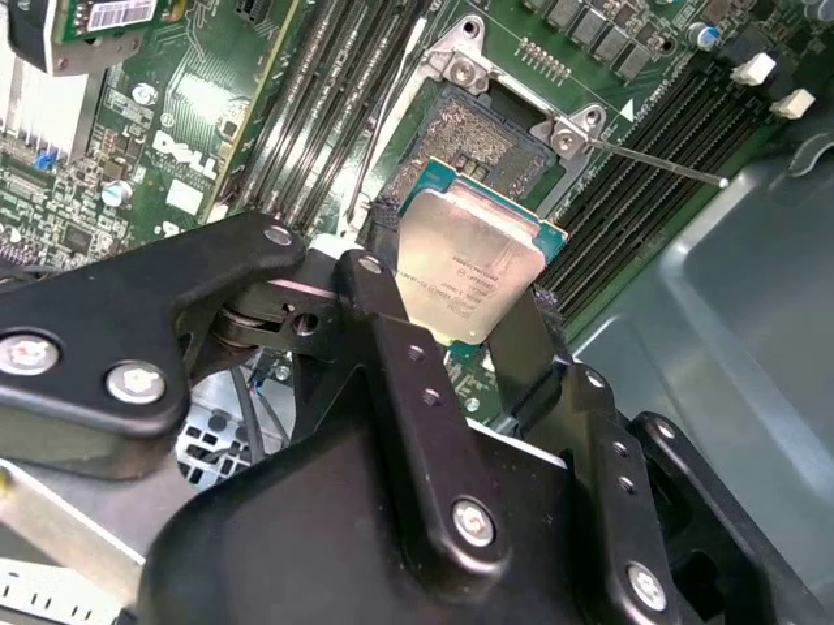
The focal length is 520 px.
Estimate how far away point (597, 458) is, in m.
0.09
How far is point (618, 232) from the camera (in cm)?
21.4
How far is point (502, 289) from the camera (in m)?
0.15
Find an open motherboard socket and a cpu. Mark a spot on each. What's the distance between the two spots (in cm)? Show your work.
Open motherboard socket: pixel (494, 137), depth ≈ 19.7 cm
Cpu: pixel (472, 267), depth ≈ 14.7 cm
Difference in the image plane ≈ 5.6 cm
Depth difference = 19.7 − 14.7 = 5.0 cm
Distance = √(difference in the image plane² + depth difference²) = √(5.6² + 5.0²) = 7.5 cm
